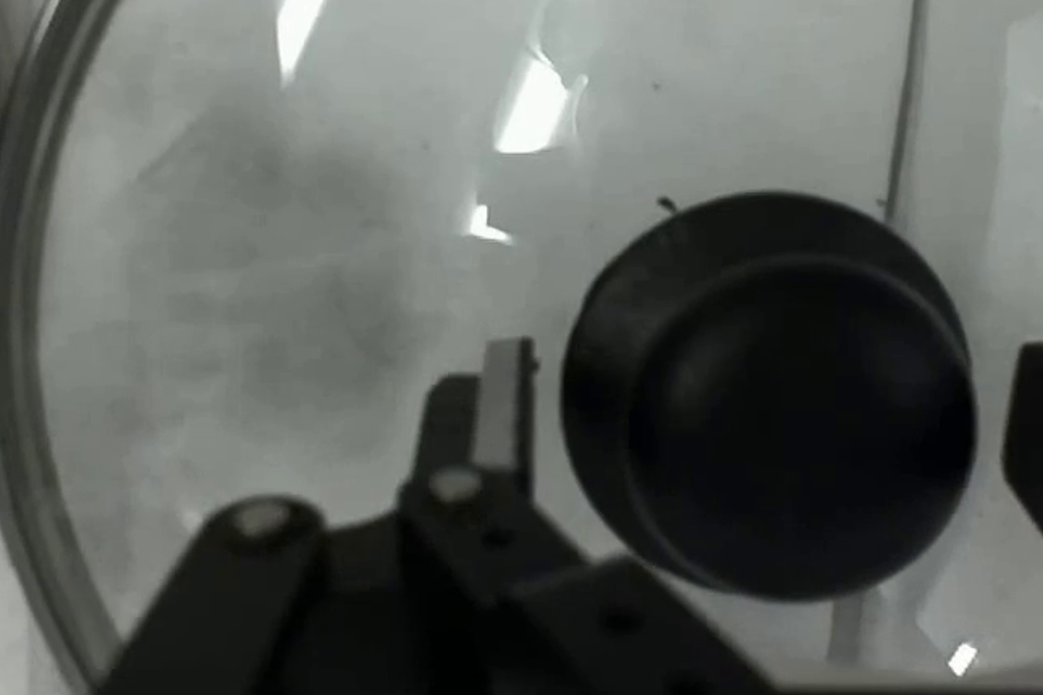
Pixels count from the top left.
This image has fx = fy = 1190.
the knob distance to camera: 156 mm
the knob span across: 57 mm
